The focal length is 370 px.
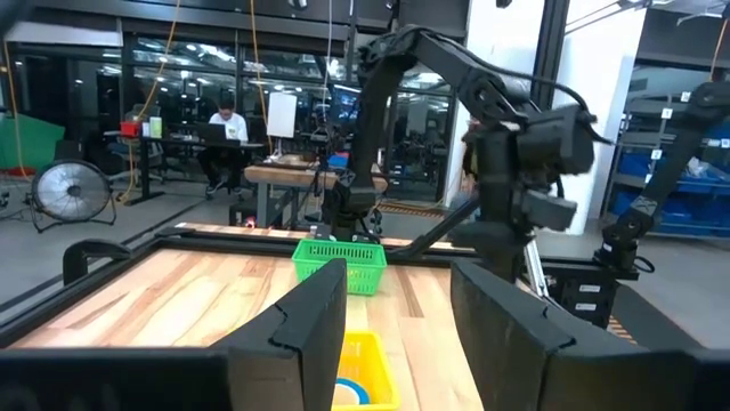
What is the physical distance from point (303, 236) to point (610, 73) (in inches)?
162.47

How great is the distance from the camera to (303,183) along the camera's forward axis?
2.012 metres

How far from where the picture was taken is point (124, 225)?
3.382 metres

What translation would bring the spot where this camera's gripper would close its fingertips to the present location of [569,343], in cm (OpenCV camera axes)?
(2.3, 0.3, -5.0)

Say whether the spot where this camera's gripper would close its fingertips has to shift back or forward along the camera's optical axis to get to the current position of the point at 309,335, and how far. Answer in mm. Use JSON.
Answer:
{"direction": "back", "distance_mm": 46}

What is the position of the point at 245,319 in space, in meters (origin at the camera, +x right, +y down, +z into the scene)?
(-0.167, 0.150, 0.504)

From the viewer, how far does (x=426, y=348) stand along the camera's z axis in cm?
48.1

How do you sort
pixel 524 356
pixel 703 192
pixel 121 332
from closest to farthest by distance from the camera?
pixel 524 356, pixel 121 332, pixel 703 192

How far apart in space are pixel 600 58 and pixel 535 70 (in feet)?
12.556

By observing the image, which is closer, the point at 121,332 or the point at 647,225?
the point at 121,332

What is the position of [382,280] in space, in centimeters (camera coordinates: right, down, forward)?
(2.8, 13.1, 68.3)

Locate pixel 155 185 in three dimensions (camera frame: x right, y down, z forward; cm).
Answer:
(-270.9, -30.2, 469.2)

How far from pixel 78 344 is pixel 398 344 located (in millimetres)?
380

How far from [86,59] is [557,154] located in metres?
5.807

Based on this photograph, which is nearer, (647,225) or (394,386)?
(394,386)

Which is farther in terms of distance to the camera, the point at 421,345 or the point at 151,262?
the point at 151,262

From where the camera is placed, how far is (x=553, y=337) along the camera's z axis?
0.062 m

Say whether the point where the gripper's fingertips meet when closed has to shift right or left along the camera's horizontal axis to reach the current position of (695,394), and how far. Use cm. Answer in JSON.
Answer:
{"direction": "right", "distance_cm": 2.3}

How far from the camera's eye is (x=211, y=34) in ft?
15.486

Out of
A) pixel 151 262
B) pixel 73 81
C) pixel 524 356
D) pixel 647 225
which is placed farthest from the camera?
pixel 73 81

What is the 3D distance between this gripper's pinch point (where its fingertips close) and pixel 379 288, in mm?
550

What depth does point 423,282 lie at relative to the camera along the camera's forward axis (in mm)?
689

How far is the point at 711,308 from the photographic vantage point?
2.730m

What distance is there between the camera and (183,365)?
3.5 centimetres

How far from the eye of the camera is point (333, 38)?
487.7 cm

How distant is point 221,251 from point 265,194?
1.302 metres

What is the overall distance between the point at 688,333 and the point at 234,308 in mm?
2945
